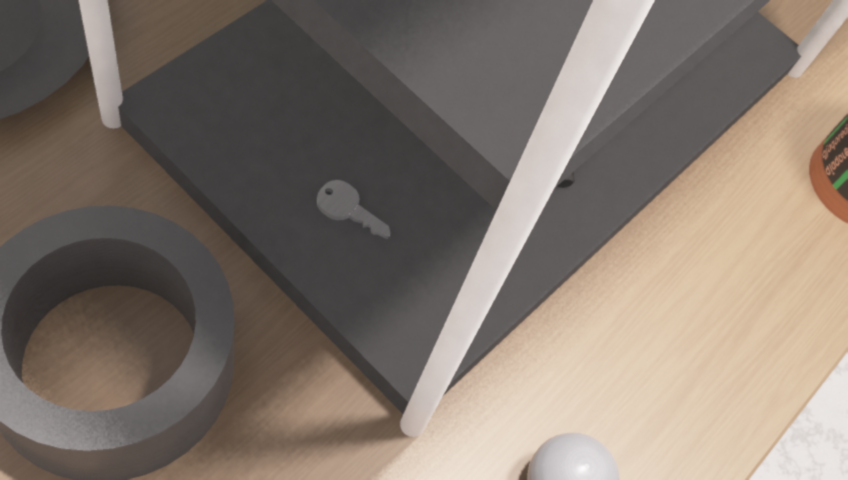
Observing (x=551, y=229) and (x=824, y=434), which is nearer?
(x=551, y=229)

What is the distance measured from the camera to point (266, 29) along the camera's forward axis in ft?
1.792

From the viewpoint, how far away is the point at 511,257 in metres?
0.317

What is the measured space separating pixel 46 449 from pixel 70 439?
13 millimetres

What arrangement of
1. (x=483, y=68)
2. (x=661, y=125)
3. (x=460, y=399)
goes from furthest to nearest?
(x=661, y=125) > (x=460, y=399) > (x=483, y=68)

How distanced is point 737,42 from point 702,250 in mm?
131

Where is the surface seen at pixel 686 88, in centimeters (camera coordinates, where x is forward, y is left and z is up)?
(57.3, -14.3, 8.3)

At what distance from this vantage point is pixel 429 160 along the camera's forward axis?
1.723ft

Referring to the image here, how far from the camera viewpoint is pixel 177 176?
1.670 feet

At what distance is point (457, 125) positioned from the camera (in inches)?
11.90

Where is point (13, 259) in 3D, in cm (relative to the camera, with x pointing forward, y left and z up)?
(43.3, 16.9, -0.8)

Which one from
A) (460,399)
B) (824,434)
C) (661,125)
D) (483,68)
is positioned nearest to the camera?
(483,68)

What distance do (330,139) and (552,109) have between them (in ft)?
0.918

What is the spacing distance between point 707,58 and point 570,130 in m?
0.360

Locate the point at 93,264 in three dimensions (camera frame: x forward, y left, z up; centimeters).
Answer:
(46.3, 14.6, -1.1)

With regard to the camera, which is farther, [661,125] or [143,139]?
[661,125]

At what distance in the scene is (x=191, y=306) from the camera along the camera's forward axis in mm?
454

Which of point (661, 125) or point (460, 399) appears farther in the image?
point (661, 125)

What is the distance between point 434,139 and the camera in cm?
31.3

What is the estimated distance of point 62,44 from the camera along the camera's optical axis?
528 millimetres

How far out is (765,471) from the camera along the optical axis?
1.432 m

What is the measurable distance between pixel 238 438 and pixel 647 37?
0.252 metres
